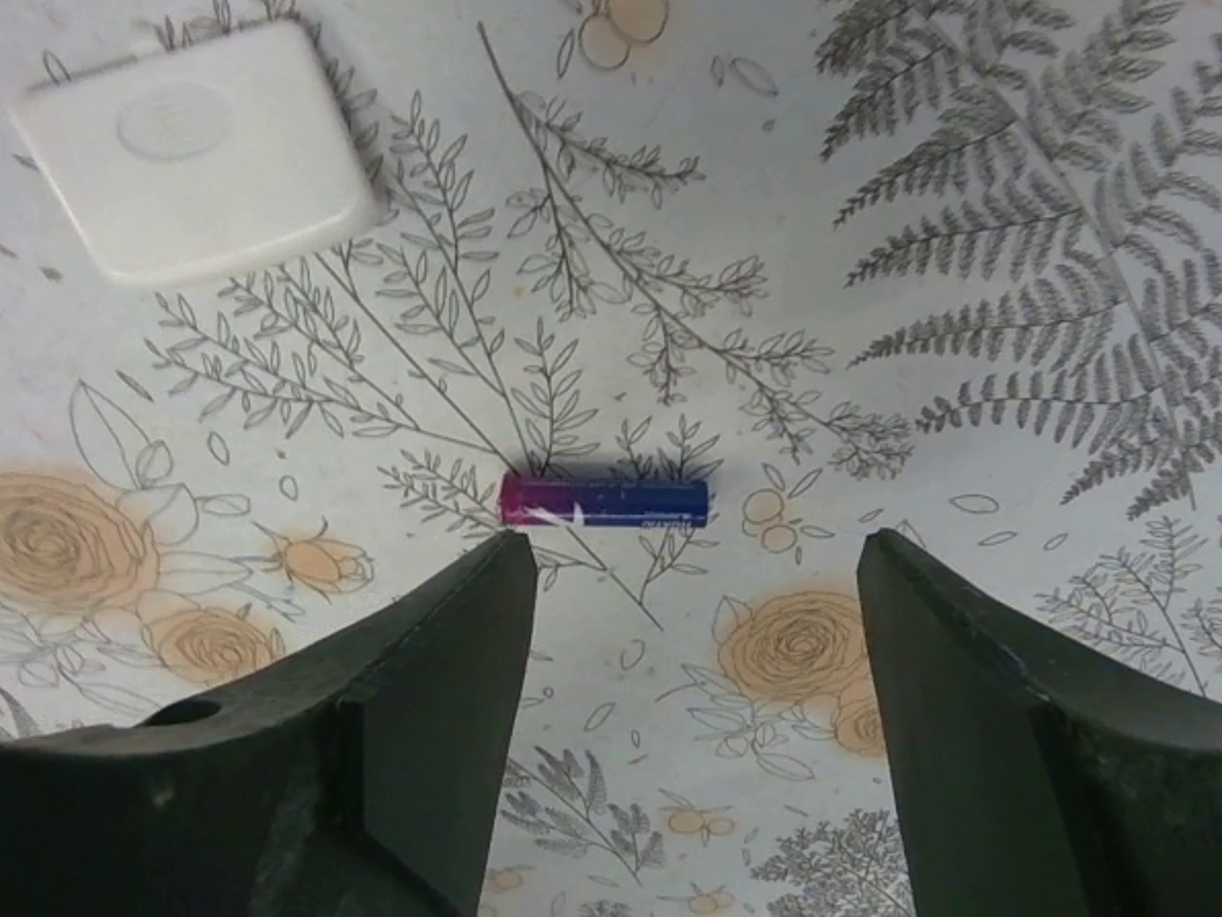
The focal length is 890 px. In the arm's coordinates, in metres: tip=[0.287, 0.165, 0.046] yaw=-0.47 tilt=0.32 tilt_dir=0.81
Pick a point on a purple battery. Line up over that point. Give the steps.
Purple battery: at (536, 501)
Going straight down, the gripper lands at: (677, 416)
Gap right in the picture ≈ -0.031 m
Gap up in the picture ≈ -0.017 m
Picture right, in the arm's axes = (cos(yaw), sin(yaw)) = (cos(-0.47), sin(-0.47)) = (0.892, -0.453)
Picture up, in the arm's axes = (-sin(yaw), cos(yaw)) = (0.453, 0.892)
Move = gap right × picture right + gap up × picture up = -0.031 × (0.892, -0.453) + (-0.017) × (0.453, 0.892) = (-0.035, -0.001) m
New position = tip + move = (0.287, 0.165) + (-0.035, -0.001) = (0.252, 0.164) m
Length of the move = √((-0.035)² + (-0.001)²) = 0.035 m
Lined up already (within 0.02 m)? 0.035 ≥ 0.02, so no
